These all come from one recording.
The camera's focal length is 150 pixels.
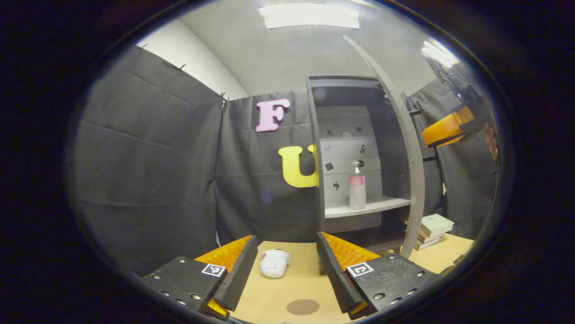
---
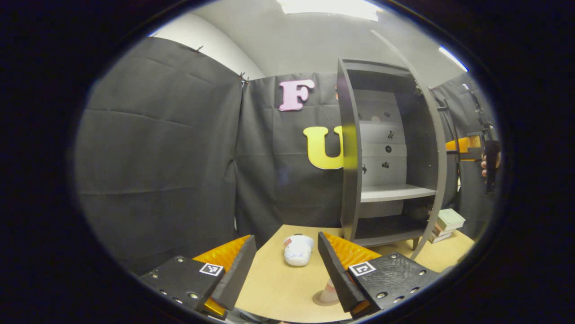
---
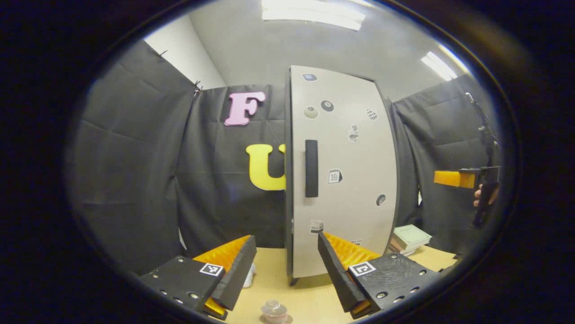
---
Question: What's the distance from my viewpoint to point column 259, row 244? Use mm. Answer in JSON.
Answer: {"answer_mm": 816}

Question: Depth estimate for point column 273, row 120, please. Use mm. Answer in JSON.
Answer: {"answer_mm": 1029}

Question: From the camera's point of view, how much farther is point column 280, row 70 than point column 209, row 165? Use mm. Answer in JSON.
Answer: {"answer_mm": 1313}

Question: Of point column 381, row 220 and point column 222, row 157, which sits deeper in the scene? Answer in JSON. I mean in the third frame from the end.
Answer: {"answer": "point column 222, row 157"}

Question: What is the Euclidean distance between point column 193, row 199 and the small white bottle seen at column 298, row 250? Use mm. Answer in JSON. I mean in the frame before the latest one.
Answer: {"answer_mm": 667}

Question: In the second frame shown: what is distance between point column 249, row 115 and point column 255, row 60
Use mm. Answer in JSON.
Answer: {"answer_mm": 2222}

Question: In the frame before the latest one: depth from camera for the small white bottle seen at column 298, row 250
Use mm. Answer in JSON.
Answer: {"answer_mm": 509}

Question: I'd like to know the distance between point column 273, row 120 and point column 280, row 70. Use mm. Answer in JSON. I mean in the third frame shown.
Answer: {"answer_mm": 2034}

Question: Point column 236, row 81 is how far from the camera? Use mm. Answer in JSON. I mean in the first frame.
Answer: {"answer_mm": 2422}

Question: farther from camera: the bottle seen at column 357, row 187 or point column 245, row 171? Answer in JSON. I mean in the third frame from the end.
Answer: {"answer": "point column 245, row 171"}

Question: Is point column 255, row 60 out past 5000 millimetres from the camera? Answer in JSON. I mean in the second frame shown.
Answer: {"answer": false}

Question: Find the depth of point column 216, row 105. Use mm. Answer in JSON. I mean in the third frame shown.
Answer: {"answer_mm": 1013}

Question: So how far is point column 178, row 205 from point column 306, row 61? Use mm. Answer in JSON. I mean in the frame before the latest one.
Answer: {"answer_mm": 3146}

